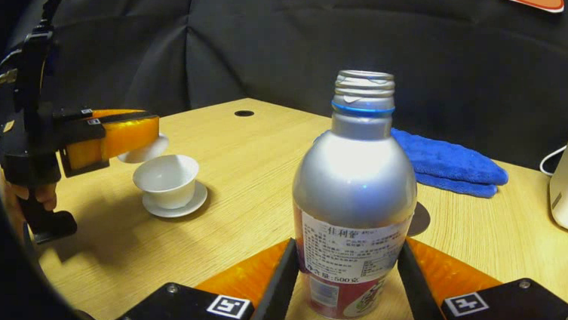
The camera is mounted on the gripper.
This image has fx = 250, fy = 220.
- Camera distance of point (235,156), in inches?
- 16.9 inches.
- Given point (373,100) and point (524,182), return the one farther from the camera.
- Point (524,182).
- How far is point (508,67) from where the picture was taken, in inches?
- 10.5 inches.
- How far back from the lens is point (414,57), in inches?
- 15.5 inches.
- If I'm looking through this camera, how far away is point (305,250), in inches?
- 4.6 inches.
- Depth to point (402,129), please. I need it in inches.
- 19.7 inches.
